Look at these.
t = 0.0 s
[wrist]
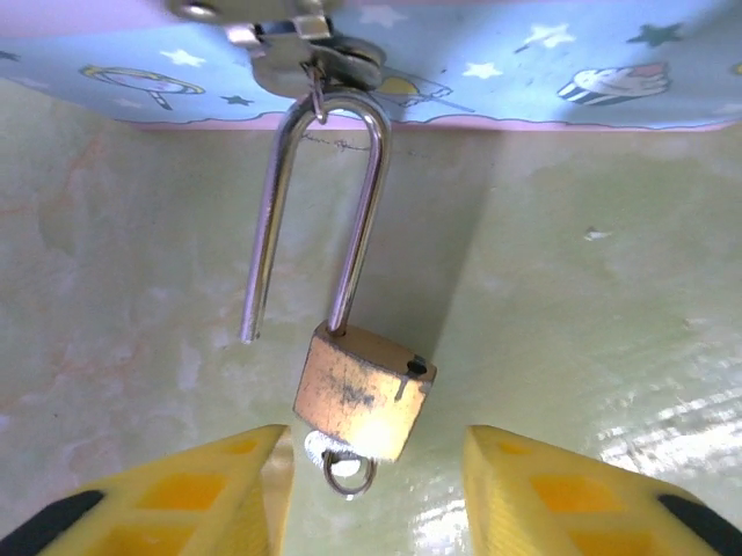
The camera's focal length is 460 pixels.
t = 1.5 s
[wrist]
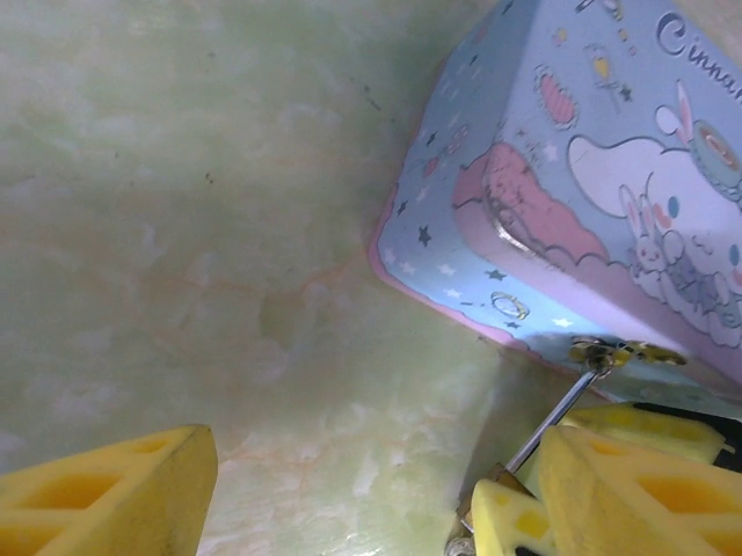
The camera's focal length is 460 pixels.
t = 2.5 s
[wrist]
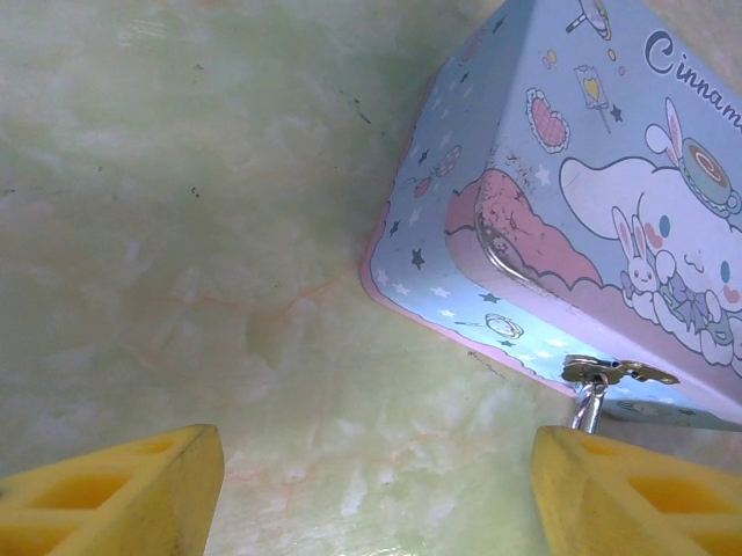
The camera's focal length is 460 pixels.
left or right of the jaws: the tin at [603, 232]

right

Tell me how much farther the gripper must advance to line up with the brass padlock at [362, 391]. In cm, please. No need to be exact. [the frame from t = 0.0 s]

1

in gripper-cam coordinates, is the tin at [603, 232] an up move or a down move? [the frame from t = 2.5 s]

up

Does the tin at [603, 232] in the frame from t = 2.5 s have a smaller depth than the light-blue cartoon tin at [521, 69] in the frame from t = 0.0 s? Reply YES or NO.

NO

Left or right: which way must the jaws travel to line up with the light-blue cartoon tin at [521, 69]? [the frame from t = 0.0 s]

right

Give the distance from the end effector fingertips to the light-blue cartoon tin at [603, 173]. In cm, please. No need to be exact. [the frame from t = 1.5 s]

10

